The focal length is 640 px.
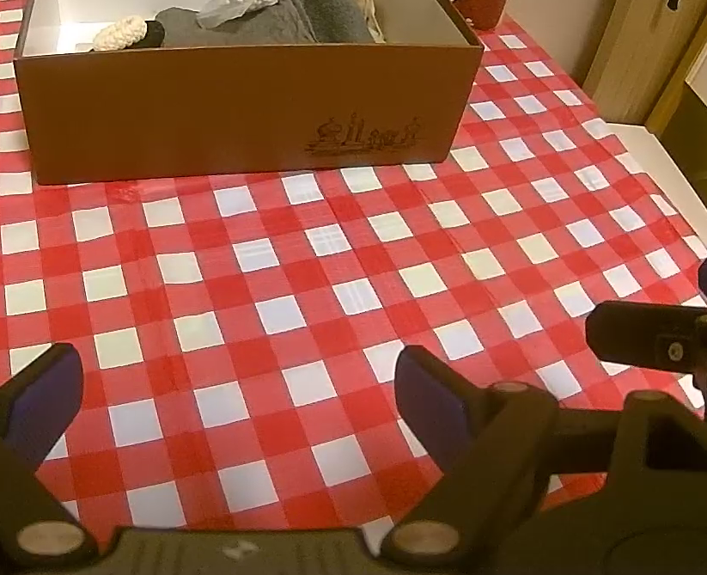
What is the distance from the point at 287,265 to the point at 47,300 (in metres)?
0.166

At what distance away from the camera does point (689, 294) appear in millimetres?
494

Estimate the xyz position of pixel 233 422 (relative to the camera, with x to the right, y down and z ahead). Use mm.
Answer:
(-68, 80, 365)

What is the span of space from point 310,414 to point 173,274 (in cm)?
13.6

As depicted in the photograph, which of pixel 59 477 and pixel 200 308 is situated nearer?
pixel 59 477

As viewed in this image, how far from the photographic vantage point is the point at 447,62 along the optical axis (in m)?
0.451

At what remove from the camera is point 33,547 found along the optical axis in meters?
0.059

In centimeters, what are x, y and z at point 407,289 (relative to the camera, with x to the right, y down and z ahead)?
(3.8, 0.2, 45.2)

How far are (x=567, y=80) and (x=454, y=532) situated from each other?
681mm

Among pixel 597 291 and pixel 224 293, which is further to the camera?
pixel 597 291

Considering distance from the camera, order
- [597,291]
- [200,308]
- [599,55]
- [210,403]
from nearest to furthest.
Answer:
[210,403]
[200,308]
[597,291]
[599,55]

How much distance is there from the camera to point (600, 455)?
0.097 m

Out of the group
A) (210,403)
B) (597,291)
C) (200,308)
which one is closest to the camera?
(210,403)

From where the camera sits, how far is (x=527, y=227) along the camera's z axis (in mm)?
511

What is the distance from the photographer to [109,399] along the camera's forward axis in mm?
356

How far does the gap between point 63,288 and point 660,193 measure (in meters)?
0.528

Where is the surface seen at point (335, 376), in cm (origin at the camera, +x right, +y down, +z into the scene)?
(-1.0, 5.5, 39.8)

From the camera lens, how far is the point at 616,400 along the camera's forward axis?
1.396 ft

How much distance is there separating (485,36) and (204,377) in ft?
1.701

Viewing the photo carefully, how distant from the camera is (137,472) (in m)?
0.335

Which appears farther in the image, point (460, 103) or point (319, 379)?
point (460, 103)

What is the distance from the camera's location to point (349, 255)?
462mm

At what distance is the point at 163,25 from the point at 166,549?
57.4cm
